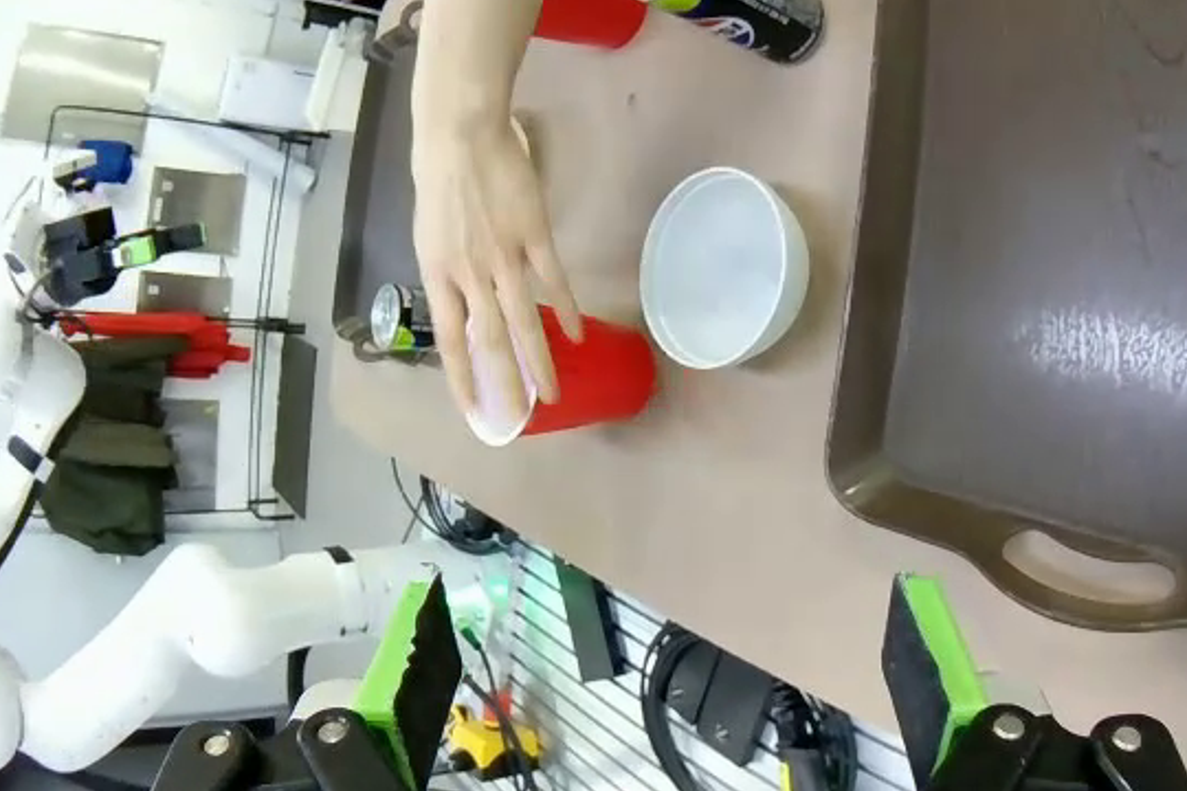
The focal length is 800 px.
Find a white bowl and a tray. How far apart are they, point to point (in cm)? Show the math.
White bowl: at (724, 269), depth ≈ 48.7 cm
Tray: at (1095, 357), depth ≈ 32.0 cm
Gap in the image plane ≈ 16.4 cm
Depth gap = 48.7 - 32.0 = 16.7 cm
Straight-line distance = sqrt(gap in the image plane^2 + depth gap^2) = sqrt(16.4^2 + 16.7^2) = 23.4 cm
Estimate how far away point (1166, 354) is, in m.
0.294
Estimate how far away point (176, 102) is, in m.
3.453
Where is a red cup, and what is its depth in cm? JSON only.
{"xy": [588, 9], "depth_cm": 52.6}
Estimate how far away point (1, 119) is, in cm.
281.7
